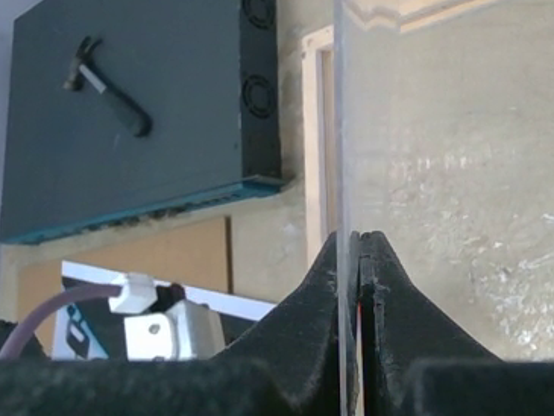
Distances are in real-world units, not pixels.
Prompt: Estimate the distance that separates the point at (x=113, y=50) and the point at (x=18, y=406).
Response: 69.3 centimeters

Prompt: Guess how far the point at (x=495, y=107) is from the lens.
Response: 41.5 centimeters

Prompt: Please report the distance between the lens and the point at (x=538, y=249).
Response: 38.6 centimeters

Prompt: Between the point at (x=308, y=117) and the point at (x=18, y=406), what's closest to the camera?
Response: the point at (x=18, y=406)

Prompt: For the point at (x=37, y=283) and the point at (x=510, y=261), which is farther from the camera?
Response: the point at (x=37, y=283)

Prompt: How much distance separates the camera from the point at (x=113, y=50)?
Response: 68.9 centimeters

